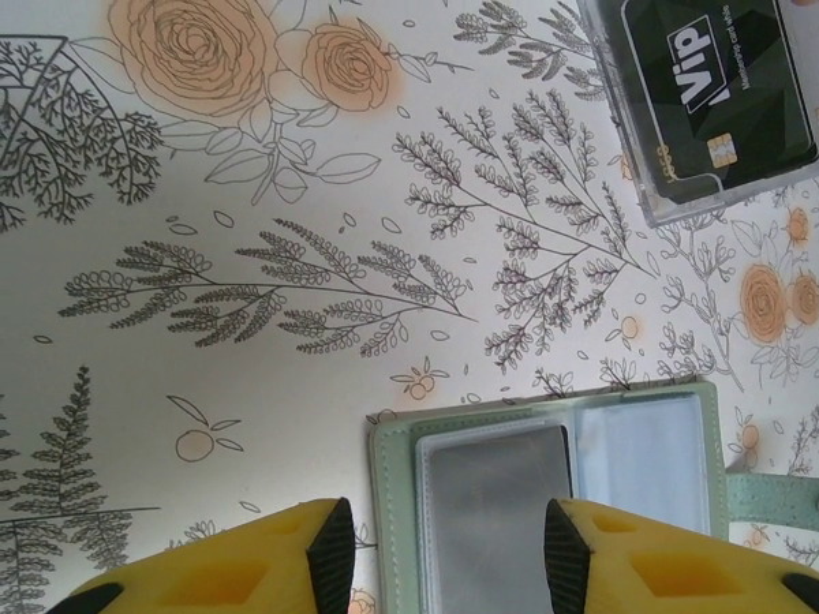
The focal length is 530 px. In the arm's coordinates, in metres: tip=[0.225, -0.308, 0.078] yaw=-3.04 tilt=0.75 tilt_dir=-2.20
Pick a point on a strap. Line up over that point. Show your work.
Strap: pixel (792, 504)
Going straight down, the gripper lands at: (329, 469)
Offset right in the image ≈ 0.193 m
Offset up in the image ≈ -0.032 m
Image right, in the arm's axes = (cos(yaw), sin(yaw)) = (cos(-3.04), sin(-3.04)) = (-0.995, -0.101)
Image up, in the arm's axes = (-sin(yaw), cos(yaw)) = (0.101, -0.995)
Move = offset right * image right + offset up * image up = 0.193 * (-0.995, -0.101) + (-0.032) * (0.101, -0.995) = (-0.195, 0.012) m
Goal = tip + move = (0.225, -0.308) + (-0.195, 0.012) = (0.030, -0.296) m
Length of the move = sqrt((-0.195)^2 + 0.012^2) = 0.195 m
Already lined up (within 0.02 m)? 0.195 >= 0.02, so no
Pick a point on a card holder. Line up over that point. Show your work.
Card holder: pixel (546, 465)
Going straight down, the gripper lands at: (329, 469)
Offset right in the image ≈ 0.069 m
Offset up in the image ≈ -0.005 m
Image right, in the arm's axes = (cos(yaw), sin(yaw)) = (cos(-3.04), sin(-3.04)) = (-0.995, -0.101)
Image up, in the arm's axes = (-sin(yaw), cos(yaw)) = (0.101, -0.995)
Move = offset right * image right + offset up * image up = 0.069 * (-0.995, -0.101) + (-0.005) * (0.101, -0.995) = (-0.069, -0.002) m
Goal = tip + move = (0.225, -0.308) + (-0.069, -0.002) = (0.156, -0.310) m
Length of the move = sqrt((-0.069)^2 + (-0.002)^2) = 0.069 m
Already lined up (within 0.02 m)? 0.069 >= 0.02, so no
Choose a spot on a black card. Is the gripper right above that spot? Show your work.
Black card: pixel (717, 96)
Going straight down, the gripper lands at: (329, 469)
Offset right in the image ≈ 0.145 m
Offset up in the image ≈ 0.131 m
Image right, in the arm's axes = (cos(yaw), sin(yaw)) = (cos(-3.04), sin(-3.04)) = (-0.995, -0.101)
Image up, in the arm's axes = (-sin(yaw), cos(yaw)) = (0.101, -0.995)
Move = offset right * image right + offset up * image up = 0.145 * (-0.995, -0.101) + 0.131 * (0.101, -0.995) = (-0.131, -0.145) m
Goal = tip + move = (0.225, -0.308) + (-0.131, -0.145) = (0.094, -0.453) m
Length of the move = sqrt((-0.131)^2 + (-0.145)^2) = 0.195 m
Lined up (within 0.02 m)? 0.195 >= 0.02, so no
